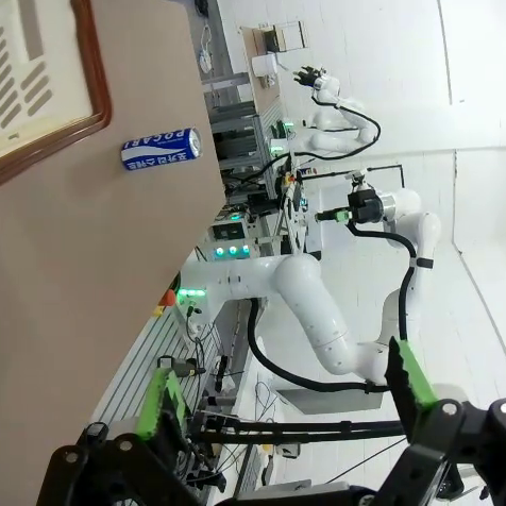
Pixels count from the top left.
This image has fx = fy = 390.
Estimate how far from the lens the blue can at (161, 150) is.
About 0.590 meters.
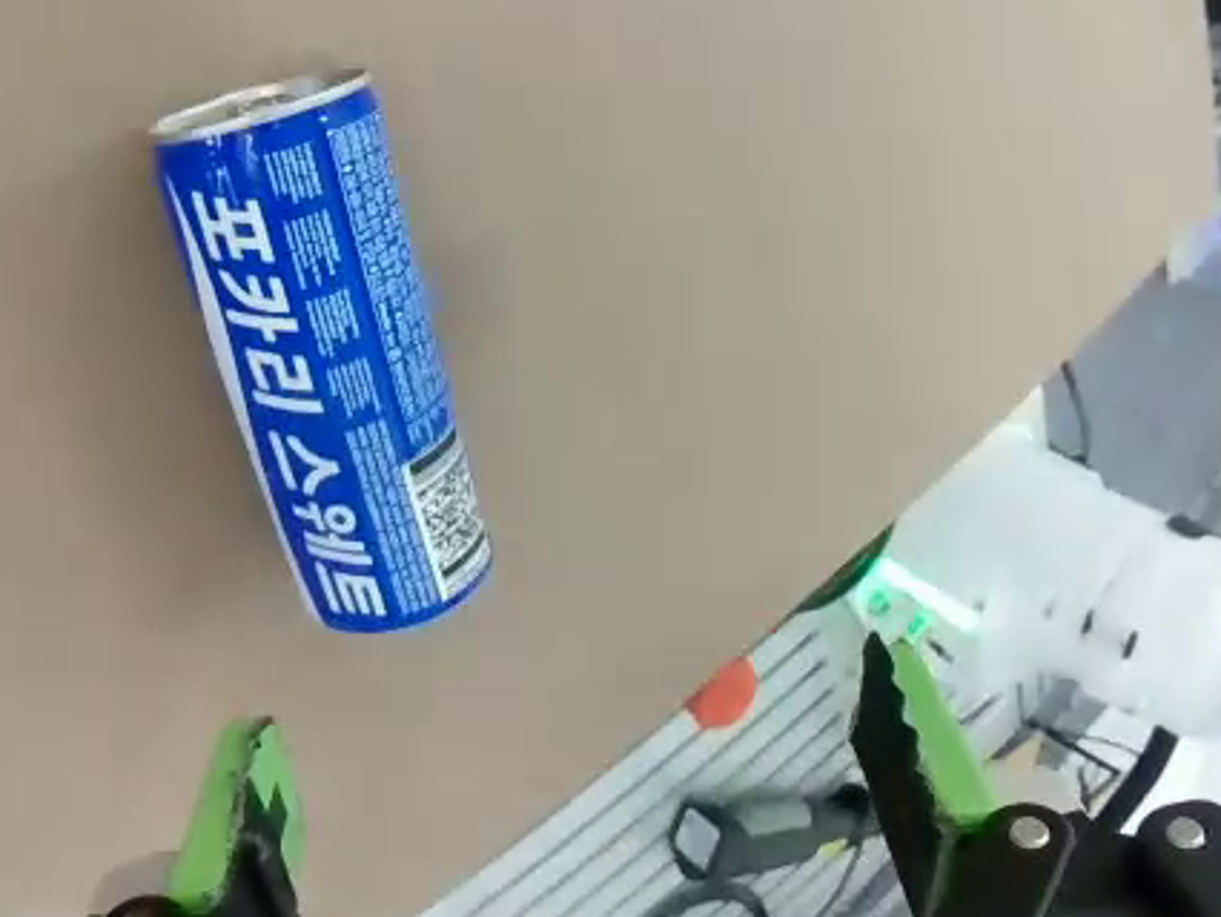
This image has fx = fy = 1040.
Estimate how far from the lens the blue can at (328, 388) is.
About 0.223 meters.
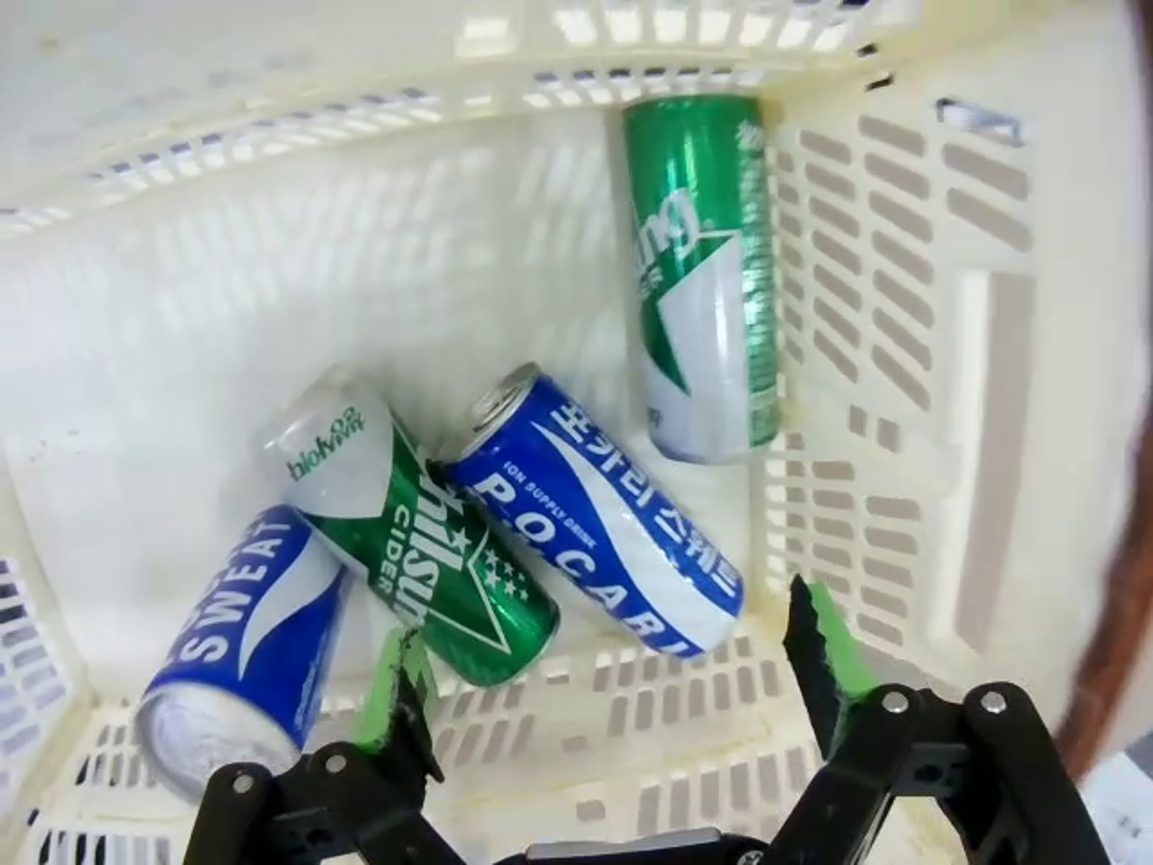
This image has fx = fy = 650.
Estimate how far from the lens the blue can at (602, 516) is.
About 0.233 meters.
